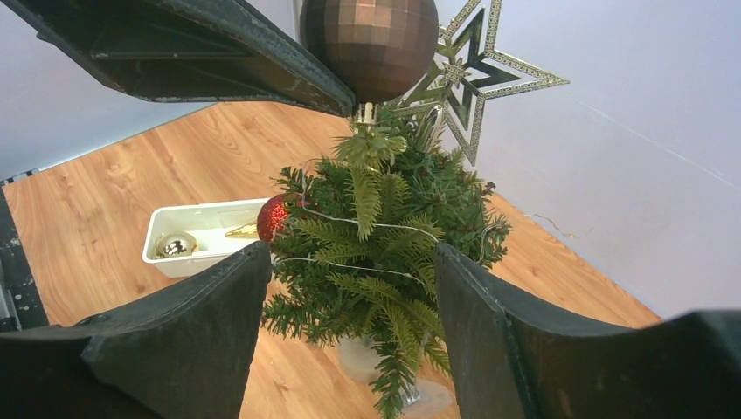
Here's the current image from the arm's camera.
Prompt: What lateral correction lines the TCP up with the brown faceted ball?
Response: About 0.7 centimetres right.

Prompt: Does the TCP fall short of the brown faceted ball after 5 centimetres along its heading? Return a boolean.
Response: False

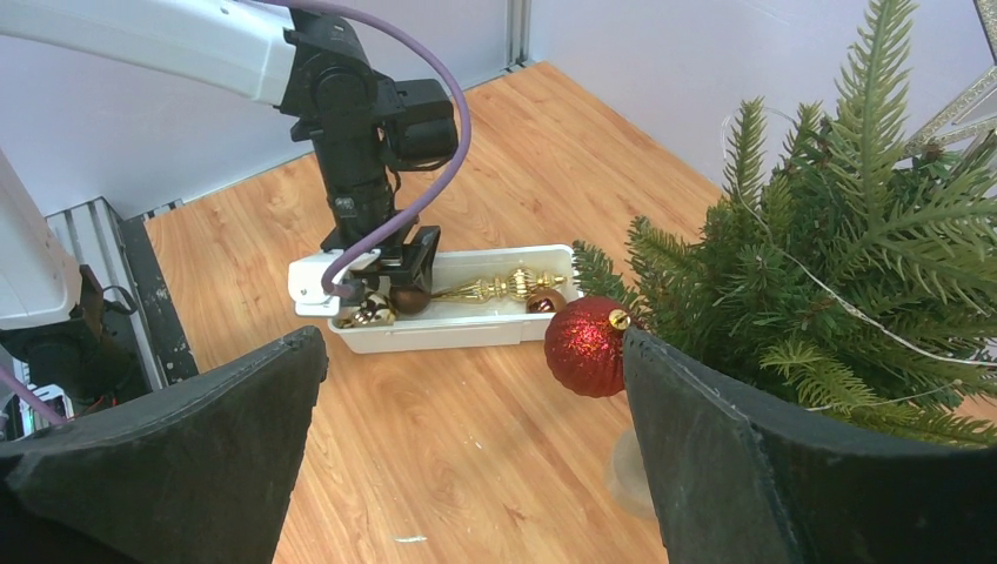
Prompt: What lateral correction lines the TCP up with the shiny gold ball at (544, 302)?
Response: About 6.2 centimetres right.

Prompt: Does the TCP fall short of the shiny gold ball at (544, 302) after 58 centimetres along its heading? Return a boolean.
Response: False

